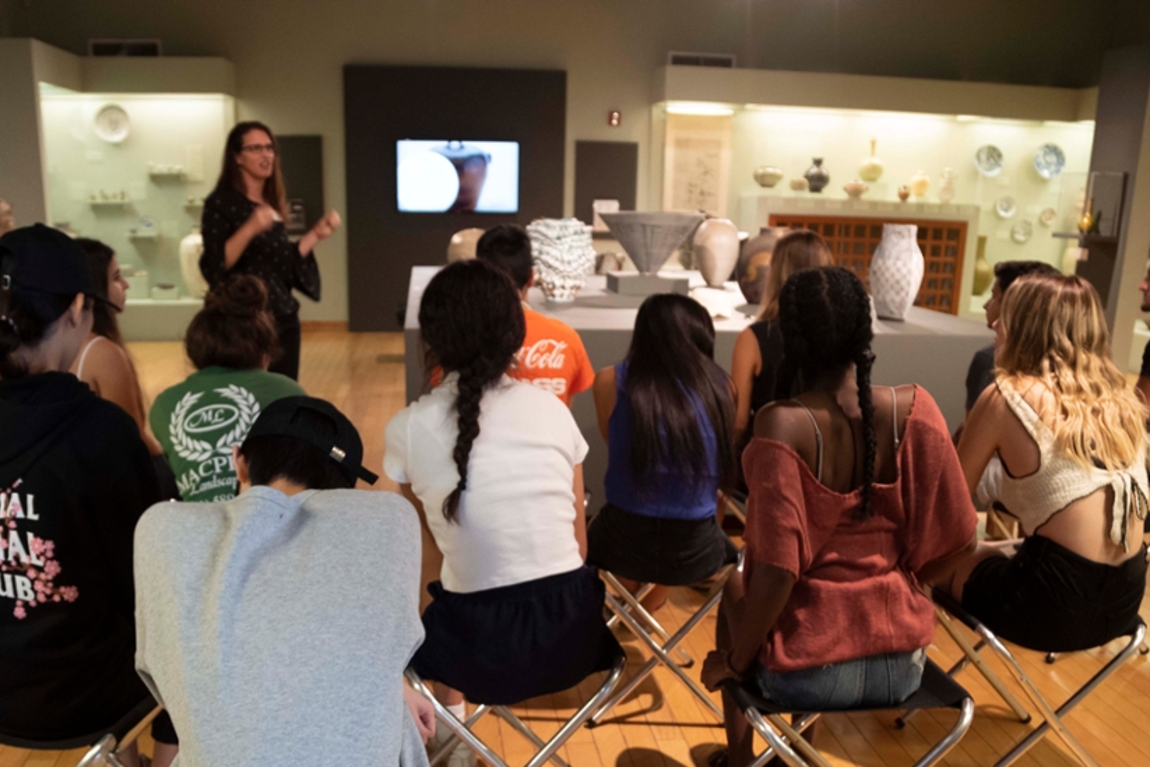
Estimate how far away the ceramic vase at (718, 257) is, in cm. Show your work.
Endpoints: (715, 217), (715, 288)
Real size ~ 31.1 cm
Apparent size = 288 - 217 = 71 px
Focal length ~ 930 px
Distance from the camera = focal length * real size / apparent size = 930 * 31.1 / 71 = 407.4 cm
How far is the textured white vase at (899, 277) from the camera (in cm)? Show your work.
Endpoints: (907, 223), (888, 319)
Real size ~ 39.2 cm
Apparent size = sqrt((907 - 888)**2 + (319 - 223)**2) = 98 px
Distance from the camera = focal length * real size / apparent size = 930 * 39.2 / 98 = 372.0 cm
